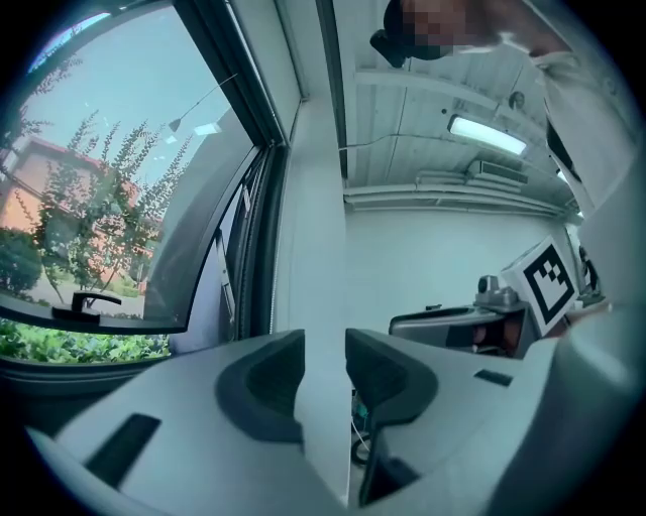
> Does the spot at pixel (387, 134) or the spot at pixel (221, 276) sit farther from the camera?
spot at pixel (387, 134)
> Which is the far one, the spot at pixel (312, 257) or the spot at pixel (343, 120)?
spot at pixel (343, 120)
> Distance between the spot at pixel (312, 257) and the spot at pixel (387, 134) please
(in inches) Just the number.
70.8
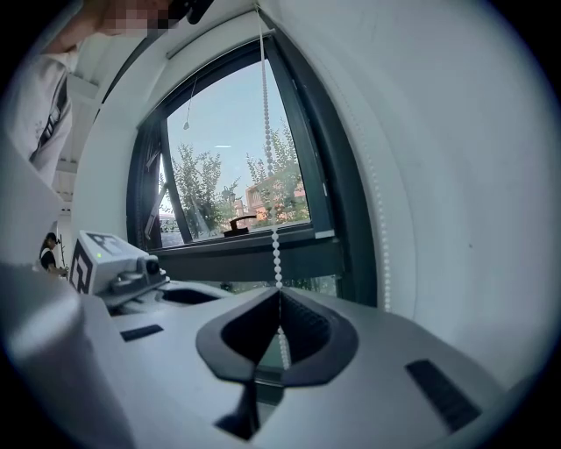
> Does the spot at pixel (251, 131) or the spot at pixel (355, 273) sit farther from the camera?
spot at pixel (251, 131)
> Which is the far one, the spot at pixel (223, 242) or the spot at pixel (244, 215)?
spot at pixel (244, 215)
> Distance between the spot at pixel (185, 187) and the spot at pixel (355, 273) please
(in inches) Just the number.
29.3
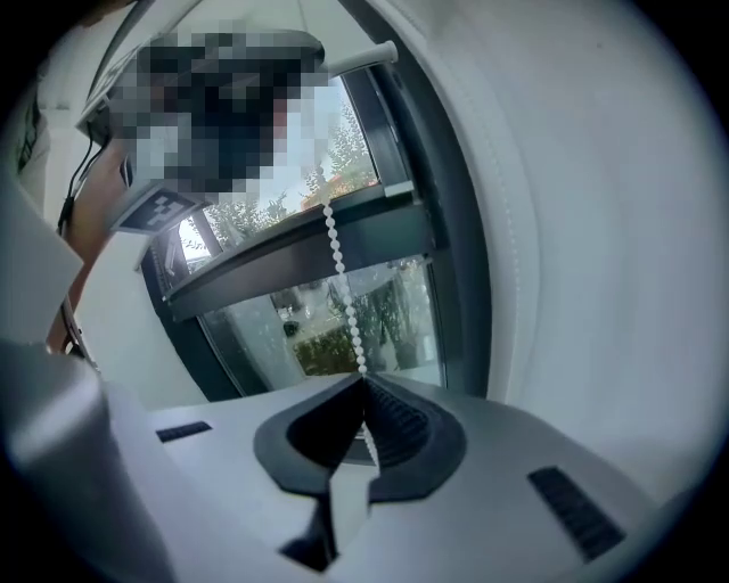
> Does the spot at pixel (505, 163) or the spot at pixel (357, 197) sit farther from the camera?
spot at pixel (357, 197)
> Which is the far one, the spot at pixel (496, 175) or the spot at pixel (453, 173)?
spot at pixel (453, 173)
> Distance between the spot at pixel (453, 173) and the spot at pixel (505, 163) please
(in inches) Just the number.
2.0
